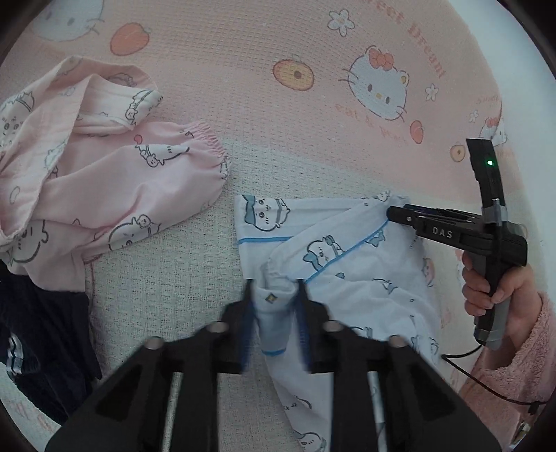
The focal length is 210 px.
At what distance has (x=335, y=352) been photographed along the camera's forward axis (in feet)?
0.21

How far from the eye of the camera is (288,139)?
20.7cm

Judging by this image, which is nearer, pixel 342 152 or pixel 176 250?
pixel 176 250

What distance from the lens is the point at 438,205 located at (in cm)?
32.1

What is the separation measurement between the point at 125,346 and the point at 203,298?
0.06 metres

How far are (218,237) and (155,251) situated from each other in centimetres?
4.3

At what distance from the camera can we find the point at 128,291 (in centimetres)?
10.3

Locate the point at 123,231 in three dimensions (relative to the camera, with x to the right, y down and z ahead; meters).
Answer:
(-0.095, -0.001, 0.110)

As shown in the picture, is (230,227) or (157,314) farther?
(230,227)

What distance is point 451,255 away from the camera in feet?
0.90

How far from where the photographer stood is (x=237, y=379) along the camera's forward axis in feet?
0.35

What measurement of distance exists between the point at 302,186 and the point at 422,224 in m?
0.12

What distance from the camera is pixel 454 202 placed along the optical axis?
389 mm

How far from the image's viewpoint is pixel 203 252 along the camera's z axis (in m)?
0.13

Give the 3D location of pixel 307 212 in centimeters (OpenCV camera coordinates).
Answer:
(2.7, -1.6, 17.7)

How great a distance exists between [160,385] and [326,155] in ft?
0.78

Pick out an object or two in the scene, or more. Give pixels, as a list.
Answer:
- Hello Kitty blanket (278, 115)
- pink cartoon-print garment (90, 181)
- pink fleece sleeve (503, 390)
- dark navy garment (38, 348)

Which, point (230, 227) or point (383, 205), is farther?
point (383, 205)
